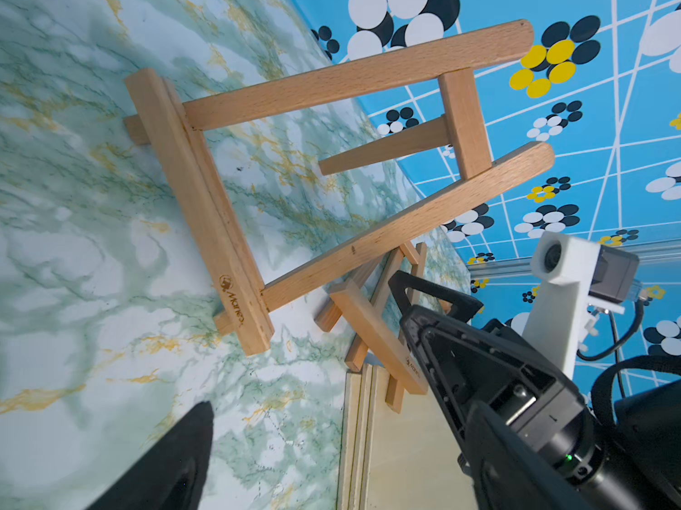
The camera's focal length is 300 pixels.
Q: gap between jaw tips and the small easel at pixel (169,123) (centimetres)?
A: 19.6
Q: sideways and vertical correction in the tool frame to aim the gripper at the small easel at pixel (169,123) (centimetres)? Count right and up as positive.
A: [-10.8, 6.6]
